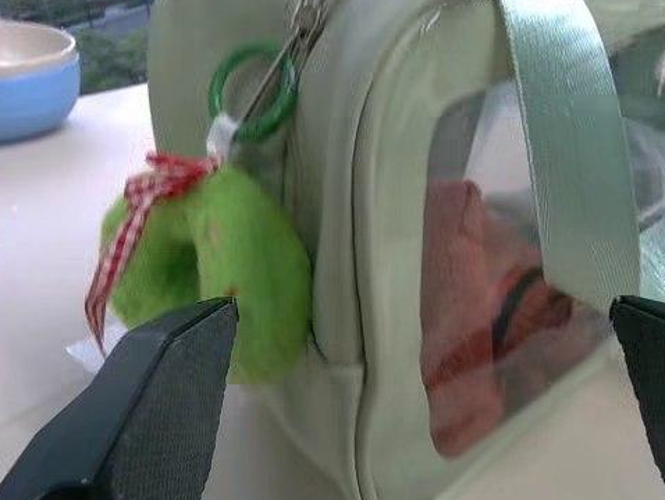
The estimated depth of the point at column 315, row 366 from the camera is 13 cm.
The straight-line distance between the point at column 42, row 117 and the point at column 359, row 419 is 40 cm.
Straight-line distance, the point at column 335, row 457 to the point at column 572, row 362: 11 cm.
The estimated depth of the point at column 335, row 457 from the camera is 14 cm.
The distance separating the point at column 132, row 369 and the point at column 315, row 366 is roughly 7 cm.
